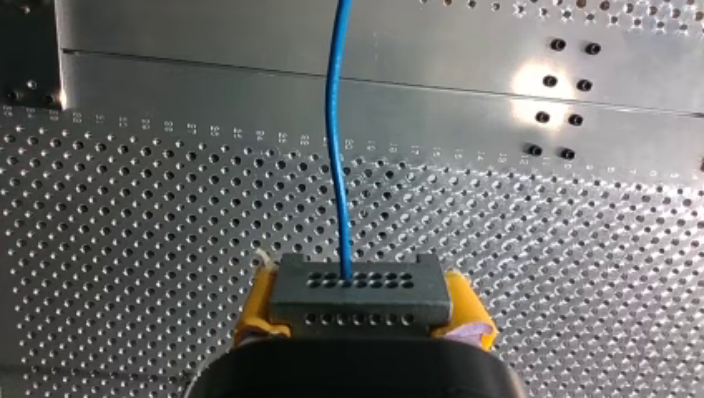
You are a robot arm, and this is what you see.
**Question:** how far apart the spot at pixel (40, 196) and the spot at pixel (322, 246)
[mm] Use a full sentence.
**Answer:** Measured point to point, the spot at pixel (40, 196) and the spot at pixel (322, 246) are 262 millimetres apart.

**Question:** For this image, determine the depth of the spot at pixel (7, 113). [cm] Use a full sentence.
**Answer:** From the lens, the spot at pixel (7, 113) is about 43.6 centimetres away.

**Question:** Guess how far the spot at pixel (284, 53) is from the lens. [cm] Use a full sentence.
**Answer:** The spot at pixel (284, 53) is at a depth of 42.3 centimetres.

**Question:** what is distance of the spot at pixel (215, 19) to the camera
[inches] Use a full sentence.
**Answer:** From the viewpoint of this photo, the spot at pixel (215, 19) is 16.3 inches away.

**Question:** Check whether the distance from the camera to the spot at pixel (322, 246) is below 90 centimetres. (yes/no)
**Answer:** yes

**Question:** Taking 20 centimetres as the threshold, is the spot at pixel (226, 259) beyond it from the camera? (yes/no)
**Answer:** yes

